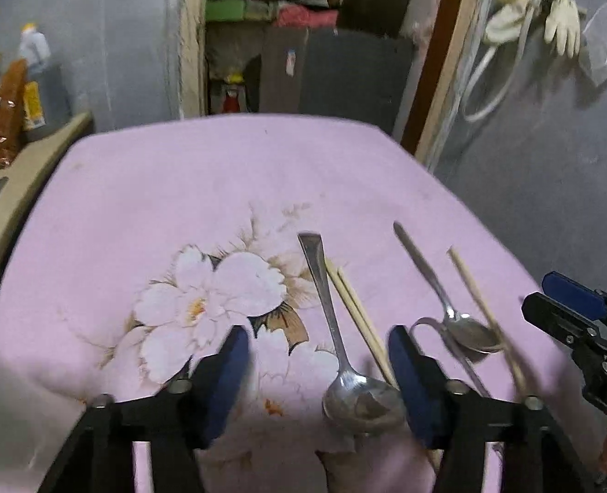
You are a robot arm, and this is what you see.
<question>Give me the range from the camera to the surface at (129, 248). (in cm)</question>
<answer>Roughly 18.5 centimetres from the viewpoint.</answer>
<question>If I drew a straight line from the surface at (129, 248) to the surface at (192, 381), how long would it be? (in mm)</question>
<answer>Around 151 millimetres.</answer>
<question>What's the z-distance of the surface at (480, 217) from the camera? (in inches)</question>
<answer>About 31.4 inches from the camera.</answer>
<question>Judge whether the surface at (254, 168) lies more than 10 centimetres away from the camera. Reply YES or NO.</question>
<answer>YES</answer>
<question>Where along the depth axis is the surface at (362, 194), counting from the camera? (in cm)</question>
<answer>26.4 centimetres, roughly.</answer>
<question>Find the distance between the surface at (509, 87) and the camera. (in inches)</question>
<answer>It's 22.2 inches away.</answer>
